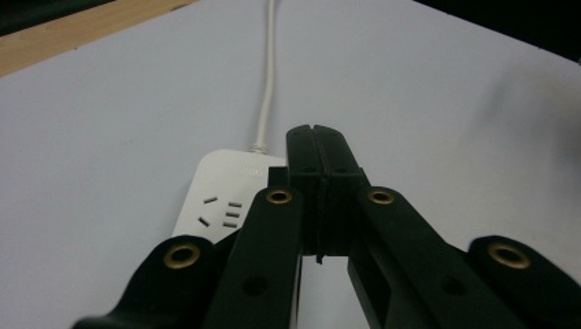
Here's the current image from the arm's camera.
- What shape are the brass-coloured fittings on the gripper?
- They are round rings.
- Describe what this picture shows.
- A black gripper with closed jaws is above a pale surface, partly covering a white power strip whose cord runs away from the camera.
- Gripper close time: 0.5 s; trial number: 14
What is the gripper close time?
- 0.5 s
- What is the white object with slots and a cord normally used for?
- It is normally used to plug in electrical devices and supply them with power.
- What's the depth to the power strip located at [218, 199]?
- 0.175 m
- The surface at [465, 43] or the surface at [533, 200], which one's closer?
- The surface at [533, 200]
